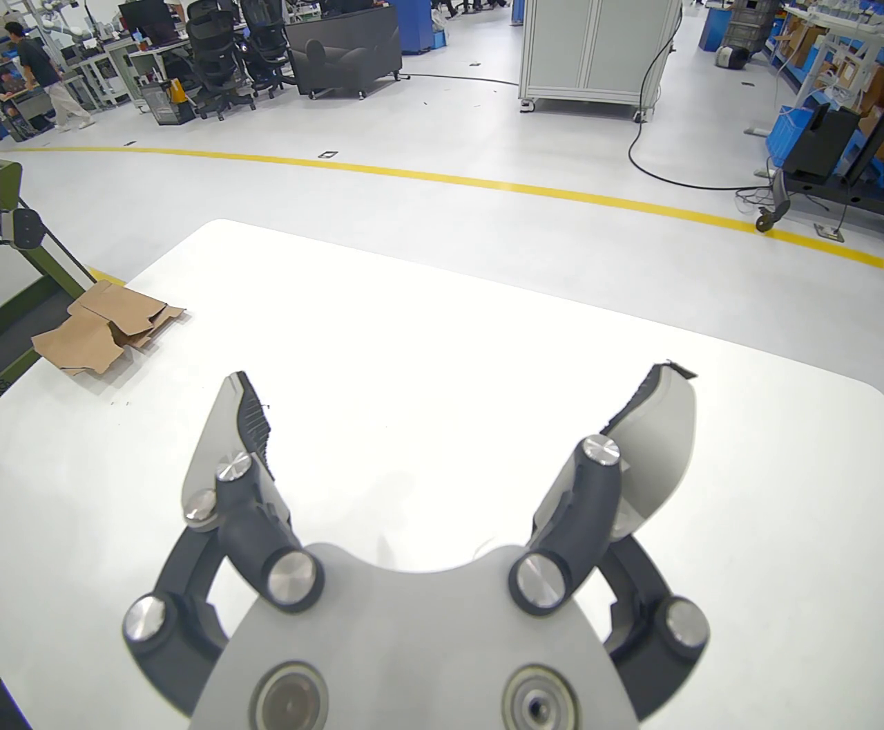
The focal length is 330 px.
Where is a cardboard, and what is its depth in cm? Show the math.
Position in the image: (108, 318)
Edge pixels: (59, 367), (142, 294)
Apparent span = √((142 - 59)² + (367 - 294)²) = 111 px
Real span ≈ 14.3 cm
Distance from the camera = focal length · real span / apparent span = 330 · 14.3 / 111 = 42.5 cm
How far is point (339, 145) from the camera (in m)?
2.341
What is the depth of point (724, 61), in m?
3.203
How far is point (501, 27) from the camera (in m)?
4.342
